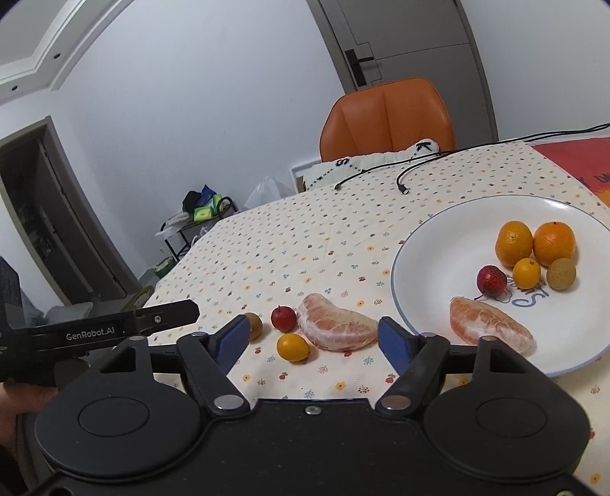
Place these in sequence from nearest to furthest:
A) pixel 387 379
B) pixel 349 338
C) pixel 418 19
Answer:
1. pixel 387 379
2. pixel 349 338
3. pixel 418 19

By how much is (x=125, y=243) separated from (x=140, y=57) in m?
1.786

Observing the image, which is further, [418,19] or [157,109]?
[157,109]

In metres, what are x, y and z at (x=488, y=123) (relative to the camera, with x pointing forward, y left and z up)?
(1.407, -1.093, 0.805)

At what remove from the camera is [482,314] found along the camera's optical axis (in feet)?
0.533

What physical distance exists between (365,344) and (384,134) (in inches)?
33.54

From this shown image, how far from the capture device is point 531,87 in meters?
0.819

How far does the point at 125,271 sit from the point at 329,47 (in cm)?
261.1

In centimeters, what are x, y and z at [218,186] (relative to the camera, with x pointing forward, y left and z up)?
(198.3, 70.3, 48.7)

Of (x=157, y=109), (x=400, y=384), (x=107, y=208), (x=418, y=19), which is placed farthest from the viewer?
(x=107, y=208)

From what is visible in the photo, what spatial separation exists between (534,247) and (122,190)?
9.161 ft

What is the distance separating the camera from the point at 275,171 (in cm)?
186.1

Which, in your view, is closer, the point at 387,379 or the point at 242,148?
the point at 387,379

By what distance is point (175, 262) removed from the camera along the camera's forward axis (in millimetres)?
2134

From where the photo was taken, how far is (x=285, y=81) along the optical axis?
1.511 meters

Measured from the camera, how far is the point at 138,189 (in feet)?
6.890

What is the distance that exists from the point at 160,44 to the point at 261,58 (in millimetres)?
821

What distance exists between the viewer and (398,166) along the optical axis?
0.537 m

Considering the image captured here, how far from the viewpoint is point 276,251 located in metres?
0.415

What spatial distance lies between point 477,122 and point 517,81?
0.519 m

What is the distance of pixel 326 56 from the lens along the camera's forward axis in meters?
1.394

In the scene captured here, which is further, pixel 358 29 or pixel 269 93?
pixel 269 93

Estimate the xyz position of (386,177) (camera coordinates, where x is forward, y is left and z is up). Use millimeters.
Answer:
(508, -135, 139)
